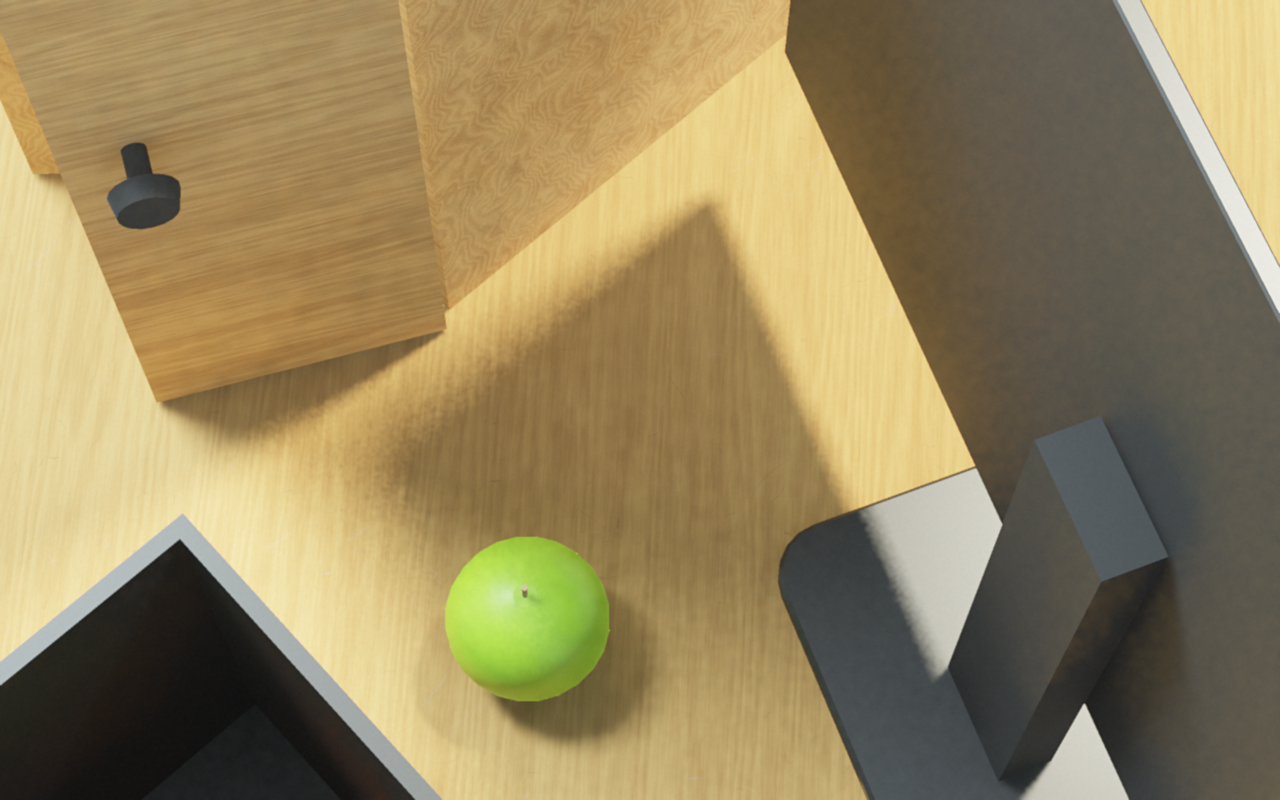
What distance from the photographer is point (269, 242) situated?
1.121 metres

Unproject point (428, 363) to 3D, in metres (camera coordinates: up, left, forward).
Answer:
(0.017, 0.097, 1.246)

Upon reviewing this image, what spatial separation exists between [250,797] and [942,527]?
326mm

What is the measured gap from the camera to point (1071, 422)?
0.976m

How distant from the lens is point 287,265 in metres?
1.145

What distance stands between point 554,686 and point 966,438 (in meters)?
0.203

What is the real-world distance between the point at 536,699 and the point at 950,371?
225 millimetres

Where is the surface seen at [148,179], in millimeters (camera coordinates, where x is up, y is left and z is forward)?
(82, 182, 1002)

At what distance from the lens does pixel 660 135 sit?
1.289 metres

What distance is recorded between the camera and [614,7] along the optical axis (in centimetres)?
114.1

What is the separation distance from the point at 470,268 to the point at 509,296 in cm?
3.0

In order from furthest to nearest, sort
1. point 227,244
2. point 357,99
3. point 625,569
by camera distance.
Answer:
point 625,569 > point 227,244 > point 357,99

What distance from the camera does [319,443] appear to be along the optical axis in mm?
1230

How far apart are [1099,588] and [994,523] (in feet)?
0.942

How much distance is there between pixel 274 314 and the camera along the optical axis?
46.64 inches

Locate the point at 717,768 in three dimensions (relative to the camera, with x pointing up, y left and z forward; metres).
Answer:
(-0.160, -0.034, 1.174)

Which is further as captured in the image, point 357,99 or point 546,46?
point 546,46

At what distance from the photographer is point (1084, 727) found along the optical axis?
117.1cm

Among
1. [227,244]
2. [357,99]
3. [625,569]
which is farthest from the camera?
[625,569]

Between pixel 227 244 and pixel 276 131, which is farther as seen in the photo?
pixel 227 244

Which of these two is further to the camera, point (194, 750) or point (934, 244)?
point (194, 750)

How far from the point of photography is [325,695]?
0.958 meters

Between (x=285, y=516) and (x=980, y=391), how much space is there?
1.085ft
